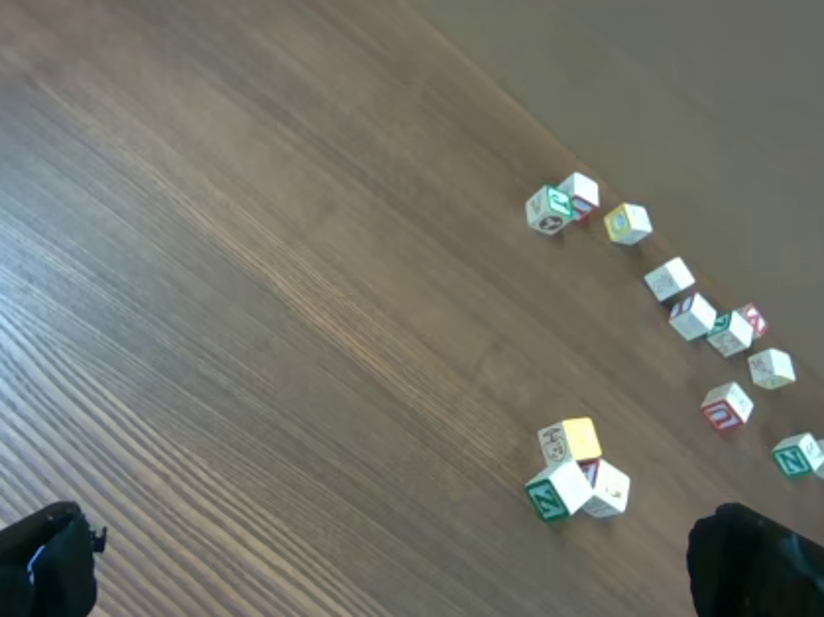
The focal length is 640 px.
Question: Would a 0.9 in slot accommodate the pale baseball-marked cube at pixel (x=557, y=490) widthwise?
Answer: No.

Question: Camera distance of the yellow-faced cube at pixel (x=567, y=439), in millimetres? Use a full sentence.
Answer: Relative to the camera, the yellow-faced cube at pixel (x=567, y=439) sits at a depth of 465 mm.

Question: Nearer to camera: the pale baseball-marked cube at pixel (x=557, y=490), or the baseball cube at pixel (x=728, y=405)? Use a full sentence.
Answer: Between the pale baseball-marked cube at pixel (x=557, y=490) and the baseball cube at pixel (x=728, y=405), the one more in the foreground is the pale baseball-marked cube.

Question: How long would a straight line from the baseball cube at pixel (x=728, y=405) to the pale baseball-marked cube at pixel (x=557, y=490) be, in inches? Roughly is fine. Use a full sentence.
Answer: A straight line from the baseball cube at pixel (x=728, y=405) to the pale baseball-marked cube at pixel (x=557, y=490) would be 9 in long.

